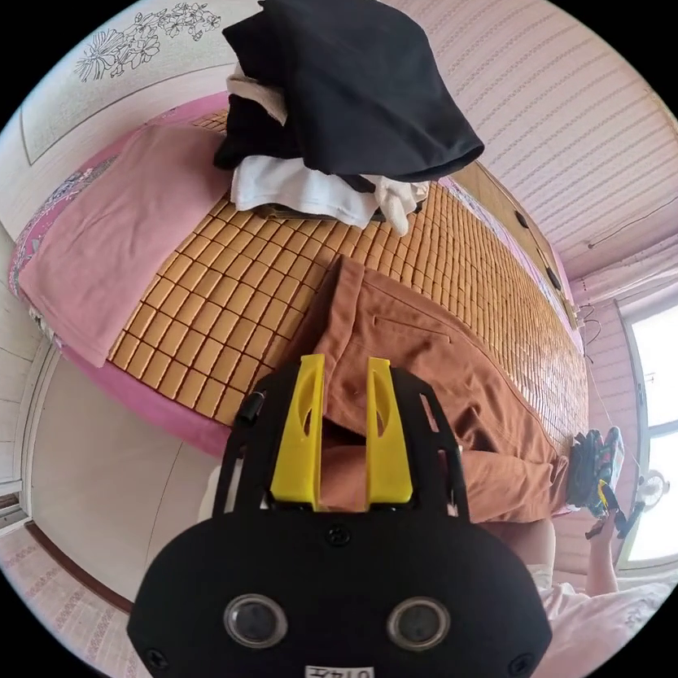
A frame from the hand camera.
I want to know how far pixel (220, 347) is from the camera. It's about 0.228 m away.
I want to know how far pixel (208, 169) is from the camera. It's about 0.212 m away.
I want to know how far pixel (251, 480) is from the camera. It's about 0.059 m away.
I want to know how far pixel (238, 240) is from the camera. It's about 0.276 m away.
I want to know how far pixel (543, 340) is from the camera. It's about 0.598 m away.
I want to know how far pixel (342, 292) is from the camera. It's about 0.278 m away.
